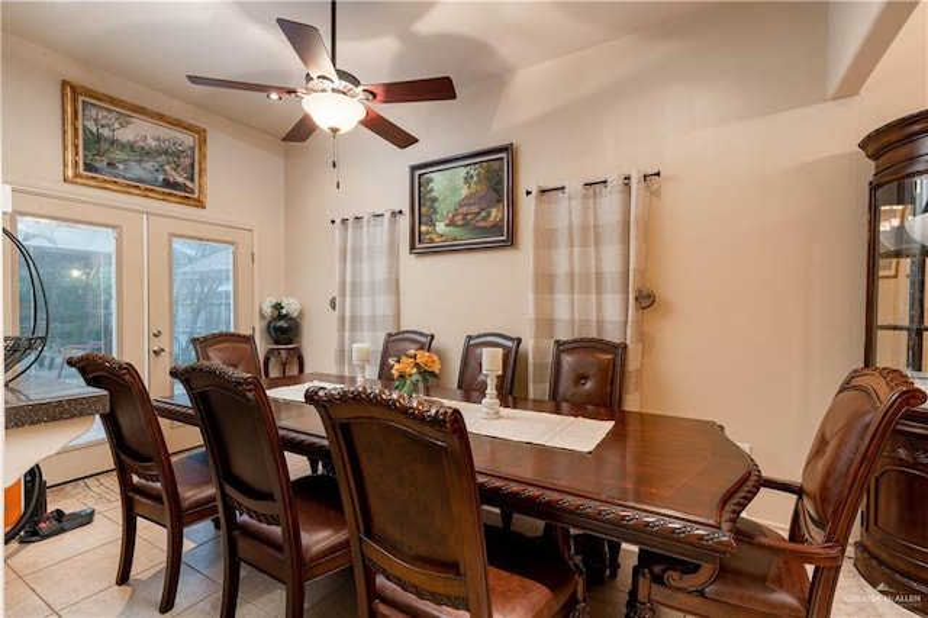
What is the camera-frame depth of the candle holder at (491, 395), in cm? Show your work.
Edge pixels: (491, 371), (491, 419)
Physical size across the line of sight ≈ 22.0 cm
Apparent size = 419 - 371 = 48 px
Focal length ≈ 450 px
Distance = focal length · physical size / apparent size = 450 · 22.0 / 48 = 206.2 cm
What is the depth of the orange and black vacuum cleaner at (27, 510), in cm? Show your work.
Edge pixels: (42, 473), (5, 544)
Physical size across the line of sight ≈ 35.1 cm
Apparent size = √((42 - 5)² + (544 - 473)²) = 80 px
Distance = focal length · physical size / apparent size = 450 · 35.1 / 80 = 197.4 cm
